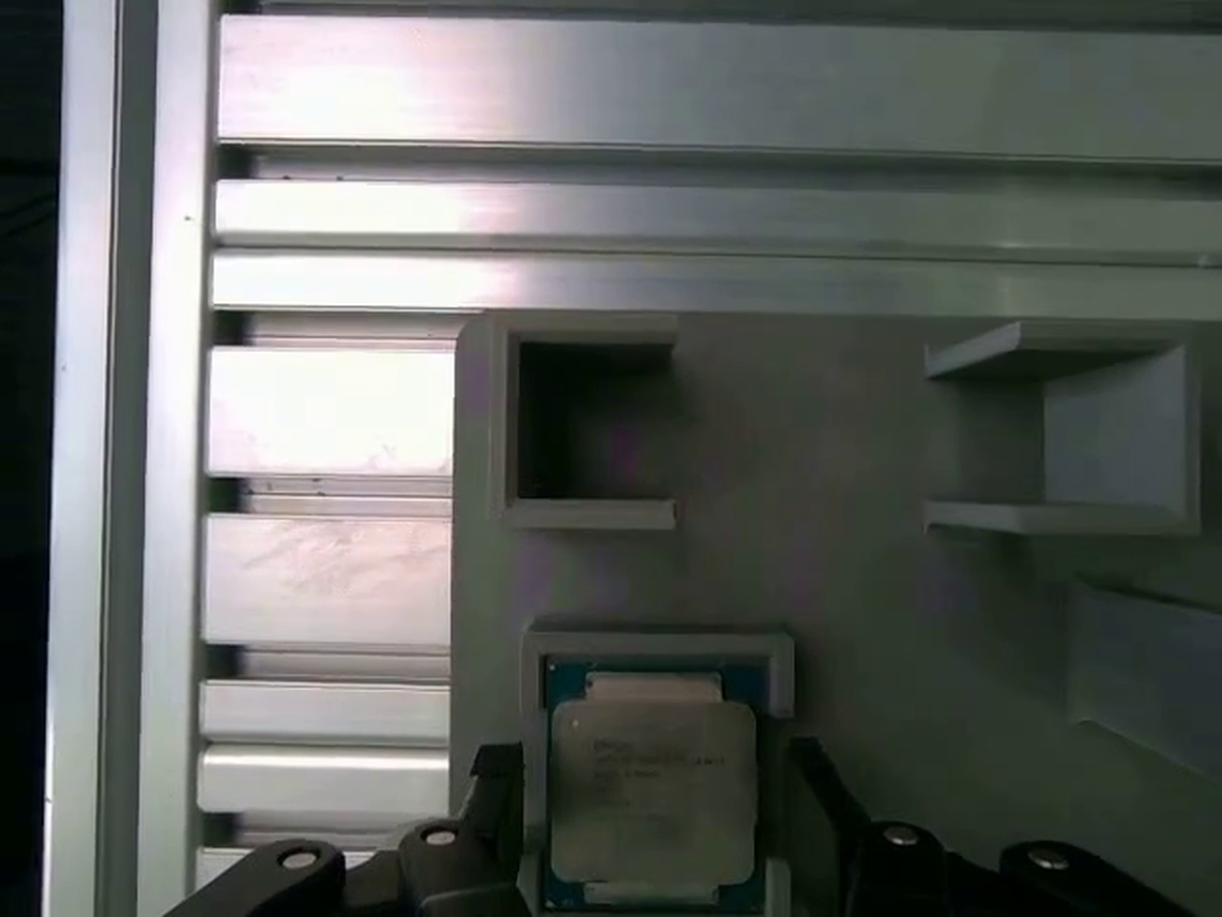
Q1. Measure the width of the grey parts holder at column 1072, row 415 from the image. (in inches) Format: JSON
A1. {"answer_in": 1.9}

Q2. Give me the depth of the grey parts holder at column 1072, row 415. (in inches) Format: JSON
A2. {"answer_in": 6.3}

